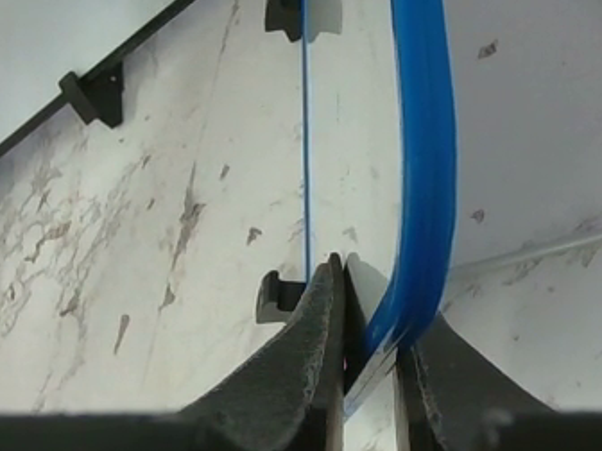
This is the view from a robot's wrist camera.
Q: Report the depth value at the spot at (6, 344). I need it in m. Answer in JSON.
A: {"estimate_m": 0.453}
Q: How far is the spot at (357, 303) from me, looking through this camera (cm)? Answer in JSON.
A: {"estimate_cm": 13.0}
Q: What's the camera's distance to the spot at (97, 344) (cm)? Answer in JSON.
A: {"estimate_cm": 39.5}
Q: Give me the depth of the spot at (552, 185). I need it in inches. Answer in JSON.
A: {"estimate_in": 9.9}
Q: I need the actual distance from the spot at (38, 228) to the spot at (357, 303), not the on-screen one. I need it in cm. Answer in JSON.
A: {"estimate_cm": 38.2}
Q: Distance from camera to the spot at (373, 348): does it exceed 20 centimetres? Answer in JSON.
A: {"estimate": false}
